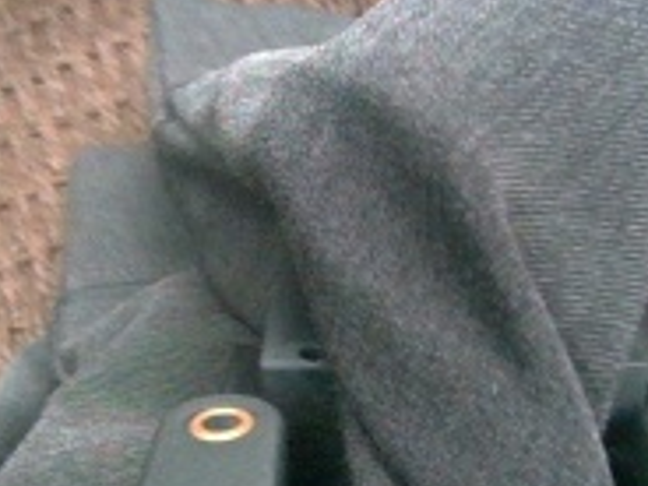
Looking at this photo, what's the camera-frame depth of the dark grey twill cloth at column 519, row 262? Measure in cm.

7.3 cm.

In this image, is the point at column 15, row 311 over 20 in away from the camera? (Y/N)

N.

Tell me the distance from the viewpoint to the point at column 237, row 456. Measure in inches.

2.7 in.

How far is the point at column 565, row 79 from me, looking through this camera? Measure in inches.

3.1 in.

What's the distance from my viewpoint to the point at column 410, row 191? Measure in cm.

7.8 cm.

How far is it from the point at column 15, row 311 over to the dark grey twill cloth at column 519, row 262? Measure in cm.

21.3 cm.

